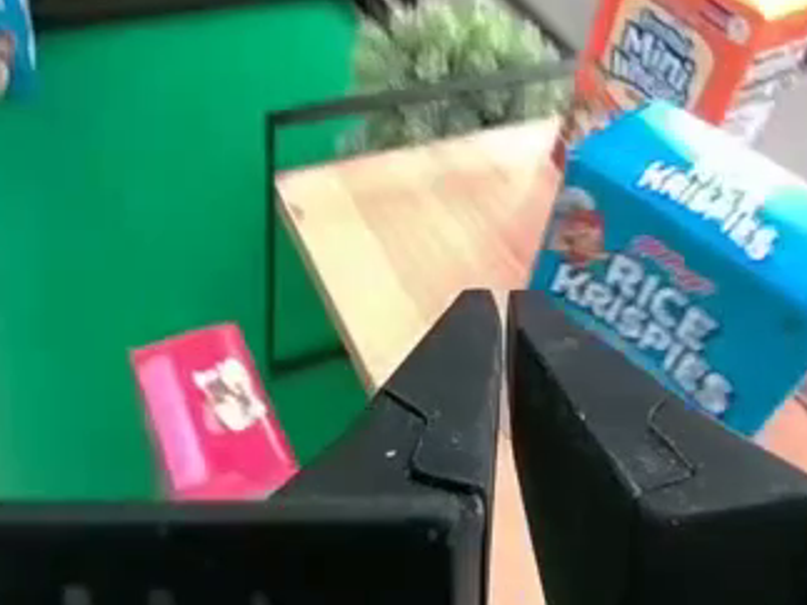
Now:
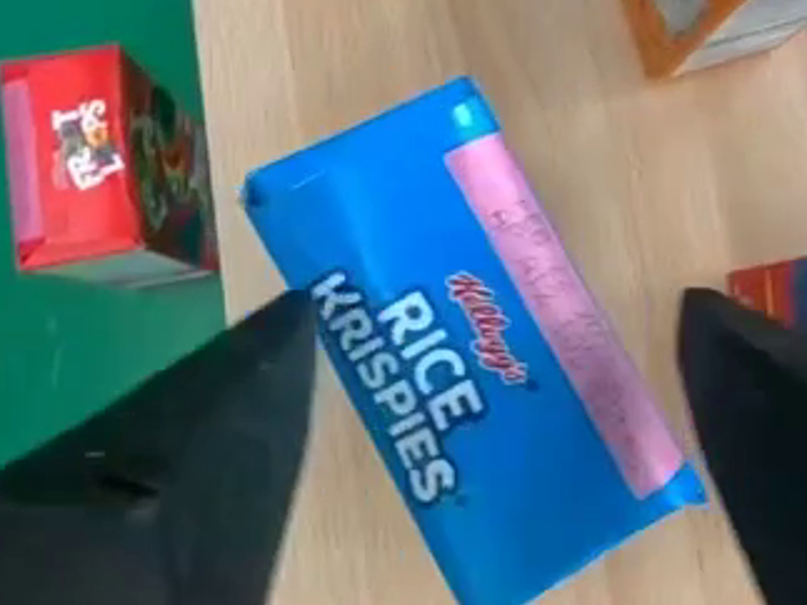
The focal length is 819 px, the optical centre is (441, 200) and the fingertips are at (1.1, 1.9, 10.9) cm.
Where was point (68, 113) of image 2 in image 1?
[209, 373]
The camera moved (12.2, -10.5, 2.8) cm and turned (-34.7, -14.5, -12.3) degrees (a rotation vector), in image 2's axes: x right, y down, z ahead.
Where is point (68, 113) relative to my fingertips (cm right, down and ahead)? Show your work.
Same point in image 1: (209, 373)
Lens distortion: small
Without the rotation = (209, 373) rotated by (34.7, 14.5, 12.3) degrees = (442, -174)
Shift in x = 442 - 68 = 374 px
Pixels from centre = 442 - 441 = 1 px
Depth = (focal length * move right - pixels from centre * move ahead) / shift = (819 * 12.2 - 1 * 2.8) / 374 = (9991.8 - 2.8) / 374 = 9989 / 374 = 26.7 cm
Right of the camera = (x - centre x) * depth / focal length = (68 - 441) * 26.7 / 819 = -12.2 cm
Down from the camera = (y - centre y) * depth / focal length = (113 - 200) * 26.7 / 819 = -2.8 cm
Offset = (right, down, depth) - fingertips = (-12.2, -2.8, 26.7) - (1.1, 1.9, 10.9) = (-13.3, -4.7, 15.8) cm
Between the fingers? no
